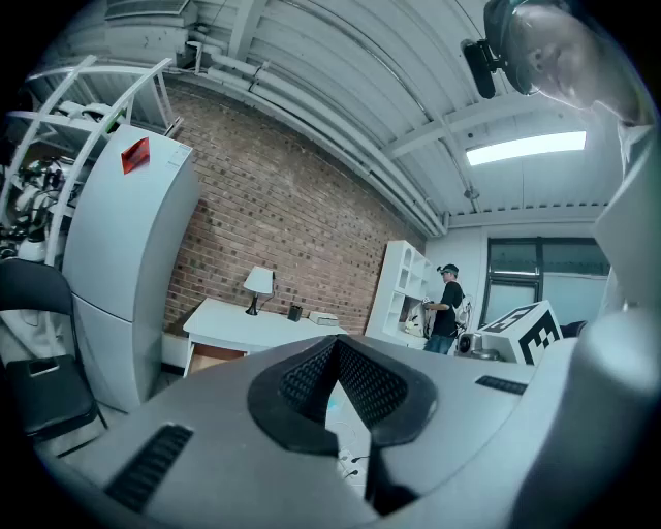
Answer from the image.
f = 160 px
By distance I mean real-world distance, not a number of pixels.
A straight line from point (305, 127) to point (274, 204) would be 31.4 inches long.
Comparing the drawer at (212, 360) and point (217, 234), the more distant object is point (217, 234).
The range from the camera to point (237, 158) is 41.2 inches.
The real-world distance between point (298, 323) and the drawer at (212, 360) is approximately 27.4 inches.
